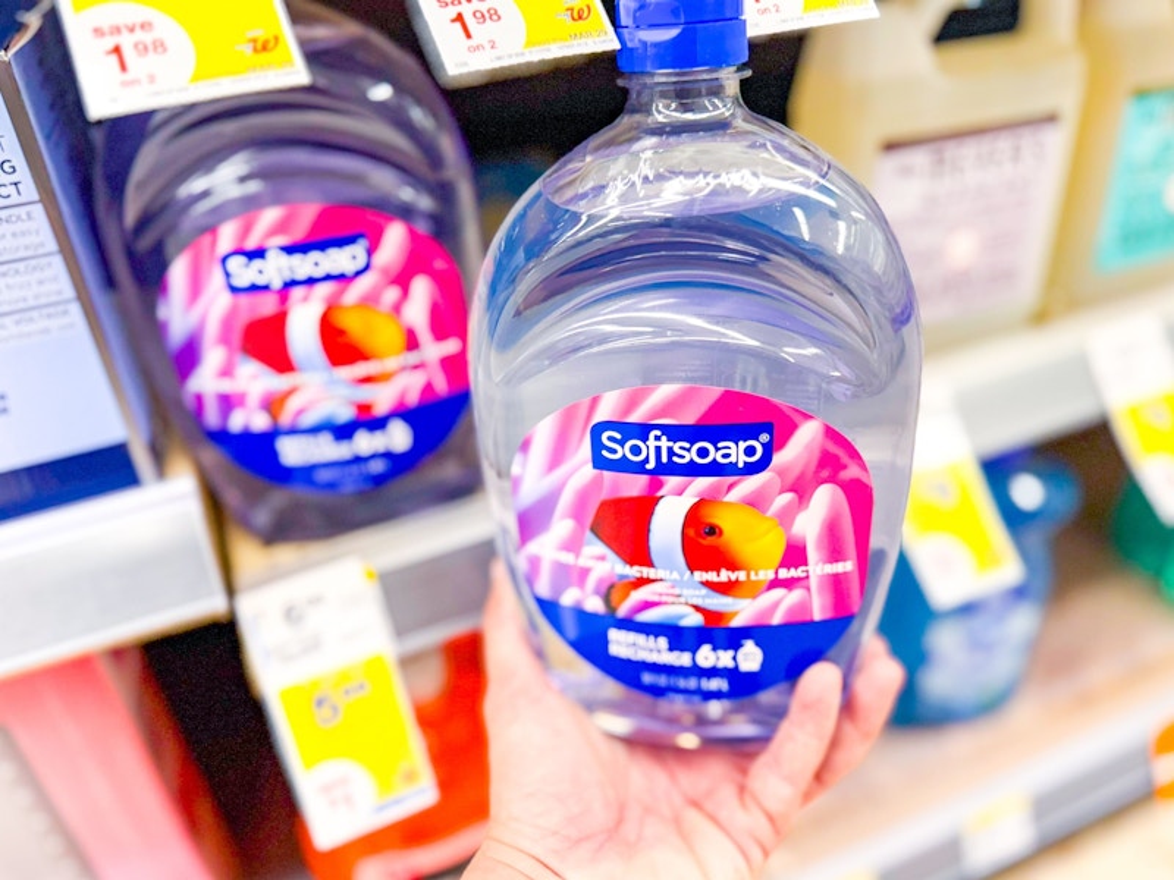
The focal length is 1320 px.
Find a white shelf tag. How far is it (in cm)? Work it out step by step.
Position in the image: (336, 700)
Edge pixels: (298, 574), (374, 829)
Span in pixels = sqrt((374 - 298)**2 + (829 - 574)**2) = 266 px
True span ~ 8.8 cm
Depth = focal length * true span / span in pixels = 1320 * 8.8 / 266 = 43.7 cm
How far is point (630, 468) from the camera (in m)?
0.394
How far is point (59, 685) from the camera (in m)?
0.437
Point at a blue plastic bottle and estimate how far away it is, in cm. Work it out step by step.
Position in the image: (986, 625)
Edge pixels: (919, 722), (1057, 461)
Span in pixels = sqrt((1057 - 919)**2 + (722 - 461)**2) = 295 px
True span ~ 13.2 cm
Depth = focal length * true span / span in pixels = 1320 * 13.2 / 295 = 59.1 cm
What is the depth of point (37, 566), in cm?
38.6
